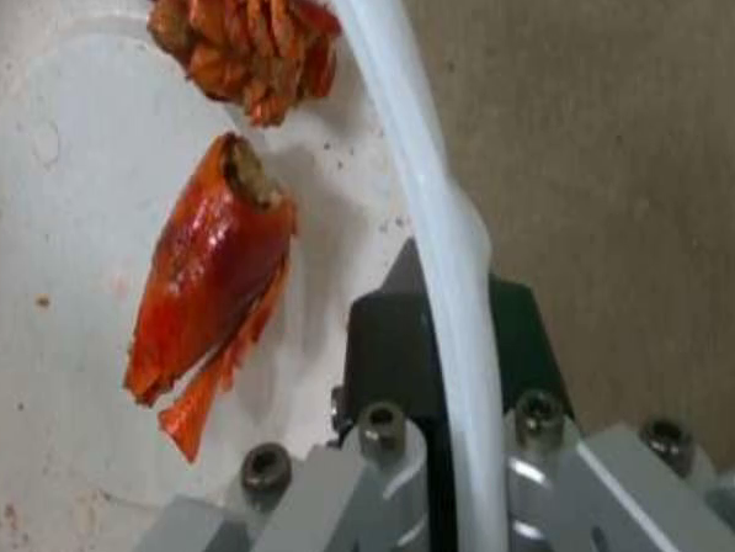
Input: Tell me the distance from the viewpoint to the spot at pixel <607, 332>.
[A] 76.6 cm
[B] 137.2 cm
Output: A
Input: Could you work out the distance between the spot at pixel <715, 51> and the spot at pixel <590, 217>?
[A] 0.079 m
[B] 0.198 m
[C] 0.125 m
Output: B
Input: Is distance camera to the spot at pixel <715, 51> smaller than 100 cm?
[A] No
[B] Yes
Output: B
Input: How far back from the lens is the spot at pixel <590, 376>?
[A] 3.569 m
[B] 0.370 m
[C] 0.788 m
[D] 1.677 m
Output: C
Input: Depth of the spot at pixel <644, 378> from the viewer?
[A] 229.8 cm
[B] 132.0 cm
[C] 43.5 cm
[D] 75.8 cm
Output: D
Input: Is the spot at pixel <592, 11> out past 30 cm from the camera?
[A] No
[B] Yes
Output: B
